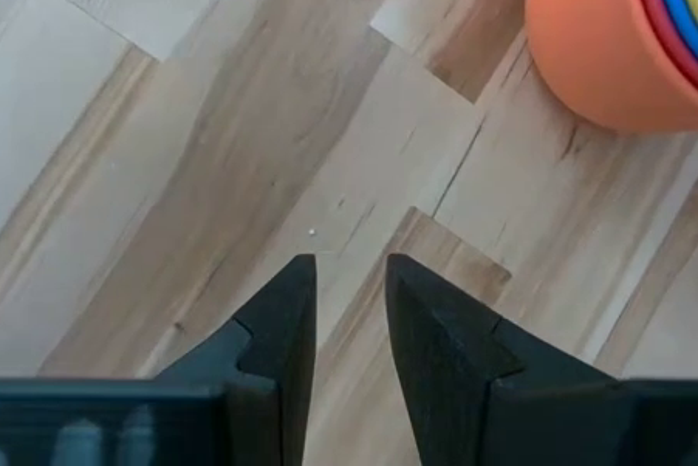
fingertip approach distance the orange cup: 40mm
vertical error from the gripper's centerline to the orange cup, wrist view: 40mm up
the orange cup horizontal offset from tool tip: 69mm to the right
